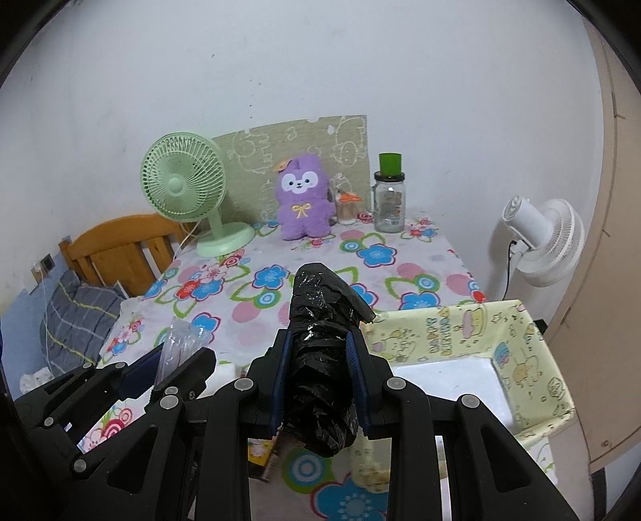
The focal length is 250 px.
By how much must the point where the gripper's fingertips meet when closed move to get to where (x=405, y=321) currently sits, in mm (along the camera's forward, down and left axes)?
(101, 10, -85)

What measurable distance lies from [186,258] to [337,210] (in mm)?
429

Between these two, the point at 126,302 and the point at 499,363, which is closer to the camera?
the point at 499,363

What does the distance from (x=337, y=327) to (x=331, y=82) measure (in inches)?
25.04

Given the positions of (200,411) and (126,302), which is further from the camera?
(126,302)

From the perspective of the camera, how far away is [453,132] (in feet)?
1.75

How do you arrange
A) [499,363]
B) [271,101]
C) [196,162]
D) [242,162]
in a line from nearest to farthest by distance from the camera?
[499,363] < [196,162] < [271,101] < [242,162]

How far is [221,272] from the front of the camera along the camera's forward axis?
0.52 meters

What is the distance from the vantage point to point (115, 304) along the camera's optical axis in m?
0.76

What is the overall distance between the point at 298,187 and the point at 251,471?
56.0 cm

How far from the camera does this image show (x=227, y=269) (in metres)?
0.53

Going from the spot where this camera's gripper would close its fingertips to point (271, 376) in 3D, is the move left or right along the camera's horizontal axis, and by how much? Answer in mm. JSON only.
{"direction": "left", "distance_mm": 18}

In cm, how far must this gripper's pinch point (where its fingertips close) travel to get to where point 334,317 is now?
1.6

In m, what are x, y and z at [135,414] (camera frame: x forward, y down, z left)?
(0.241, 0.204, 0.266)

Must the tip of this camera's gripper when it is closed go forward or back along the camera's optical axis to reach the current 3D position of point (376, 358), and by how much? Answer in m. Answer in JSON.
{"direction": "back", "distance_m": 0.032}

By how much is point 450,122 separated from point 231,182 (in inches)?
25.85

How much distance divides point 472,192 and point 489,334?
582 mm

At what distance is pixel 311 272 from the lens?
5.87 inches

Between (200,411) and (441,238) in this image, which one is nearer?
(200,411)

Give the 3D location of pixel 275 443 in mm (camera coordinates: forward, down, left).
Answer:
(209, 173, 44)

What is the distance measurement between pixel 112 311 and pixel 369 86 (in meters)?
1.18

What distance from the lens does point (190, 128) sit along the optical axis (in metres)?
0.56

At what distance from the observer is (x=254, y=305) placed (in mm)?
420

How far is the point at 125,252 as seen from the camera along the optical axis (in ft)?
2.54

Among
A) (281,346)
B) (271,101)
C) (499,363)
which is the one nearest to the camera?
(281,346)

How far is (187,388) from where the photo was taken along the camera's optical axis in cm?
10.3

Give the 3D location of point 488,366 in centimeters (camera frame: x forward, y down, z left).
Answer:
(24.5, 11.8, -21.8)
